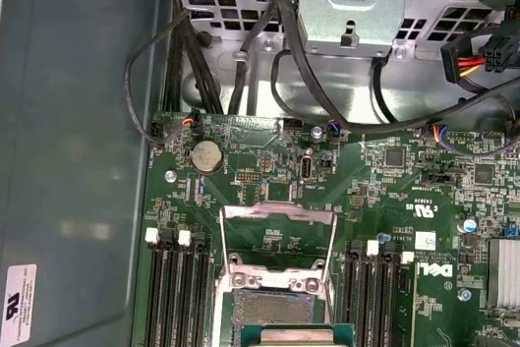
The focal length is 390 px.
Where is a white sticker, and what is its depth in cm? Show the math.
Location: (18, 306)
Edge pixels: (13, 346), (23, 265)
Size in the image = sqrt((23 - 13)^2 + (346 - 265)^2) = 82 px
Real size: about 3.0 cm
Distance from the camera = focal length * real size / size in the image = 390 * 3.0 / 82 = 14.3 cm
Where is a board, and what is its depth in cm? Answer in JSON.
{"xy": [392, 191], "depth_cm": 25.3}
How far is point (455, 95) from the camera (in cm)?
26.9
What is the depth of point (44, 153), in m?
0.15
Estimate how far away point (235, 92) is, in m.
0.27
